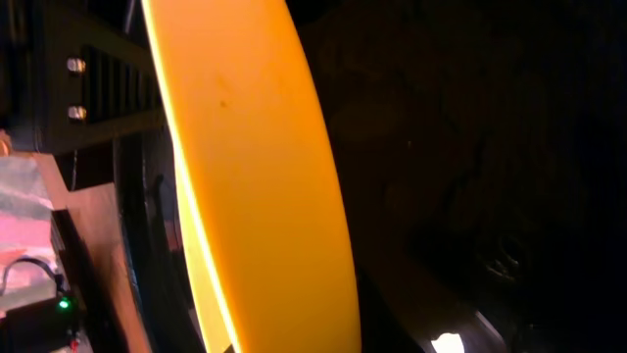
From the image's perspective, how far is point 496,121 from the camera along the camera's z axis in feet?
0.300

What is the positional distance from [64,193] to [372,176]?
1.960ft

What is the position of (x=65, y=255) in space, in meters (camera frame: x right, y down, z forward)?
(-0.337, 0.110, 0.432)

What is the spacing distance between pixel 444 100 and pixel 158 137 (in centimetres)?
21.7

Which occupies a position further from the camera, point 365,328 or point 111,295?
point 111,295

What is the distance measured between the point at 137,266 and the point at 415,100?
25.7cm

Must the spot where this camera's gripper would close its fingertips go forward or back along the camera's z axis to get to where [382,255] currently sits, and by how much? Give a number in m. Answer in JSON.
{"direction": "forward", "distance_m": 0.022}

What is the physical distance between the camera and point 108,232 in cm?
36.9

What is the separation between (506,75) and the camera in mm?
89

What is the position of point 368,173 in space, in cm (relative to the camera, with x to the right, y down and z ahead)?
(2.2, -0.1, 11.9)

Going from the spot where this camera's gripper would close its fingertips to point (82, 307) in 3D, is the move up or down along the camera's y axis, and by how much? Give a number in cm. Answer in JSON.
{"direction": "down", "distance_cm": 12.4}

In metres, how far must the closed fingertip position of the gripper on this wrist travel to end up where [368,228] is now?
0.036

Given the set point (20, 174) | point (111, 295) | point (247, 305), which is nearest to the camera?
point (247, 305)

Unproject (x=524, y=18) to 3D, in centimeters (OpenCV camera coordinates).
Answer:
(5.8, -4.2, 8.5)

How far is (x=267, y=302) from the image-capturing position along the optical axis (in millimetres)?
51

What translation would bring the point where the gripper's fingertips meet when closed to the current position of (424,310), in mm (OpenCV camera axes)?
(39, 11, 13)

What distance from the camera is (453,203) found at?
0.331 ft

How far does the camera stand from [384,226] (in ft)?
0.382

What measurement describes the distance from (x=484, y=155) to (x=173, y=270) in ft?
0.775

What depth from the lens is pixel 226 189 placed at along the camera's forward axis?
0.052m

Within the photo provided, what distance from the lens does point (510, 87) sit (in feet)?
0.290

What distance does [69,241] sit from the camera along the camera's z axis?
458mm

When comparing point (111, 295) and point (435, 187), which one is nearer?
point (435, 187)

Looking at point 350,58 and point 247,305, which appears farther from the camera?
point 350,58

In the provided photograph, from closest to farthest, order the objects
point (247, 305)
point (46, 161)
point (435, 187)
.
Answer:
point (247, 305) → point (435, 187) → point (46, 161)

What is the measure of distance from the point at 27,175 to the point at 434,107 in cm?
99.9

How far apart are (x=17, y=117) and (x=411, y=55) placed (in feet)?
0.527
